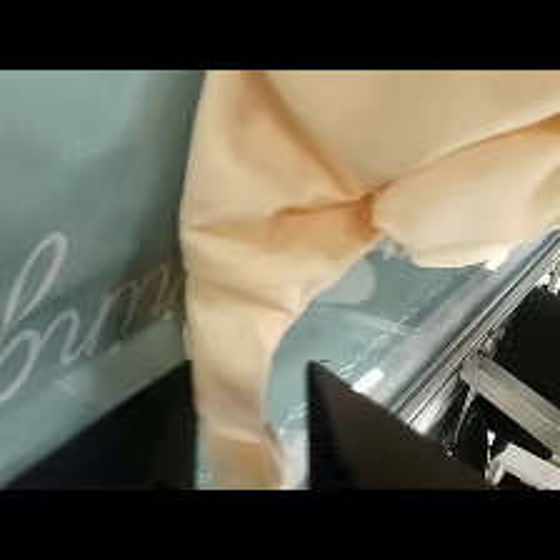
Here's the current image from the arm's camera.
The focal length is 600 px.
viewer distance to the spot at (556, 246) ... 23 in.
distance from camera to the spot at (486, 278) ... 18 in.
lens-to-spot at (451, 398) distance ... 19 in.
distance the spot at (366, 353) to the spot at (486, 278) ... 7 in.
the spot at (161, 91) camera distance ... 6 in.
the spot at (261, 138) distance from lens ... 5 in.
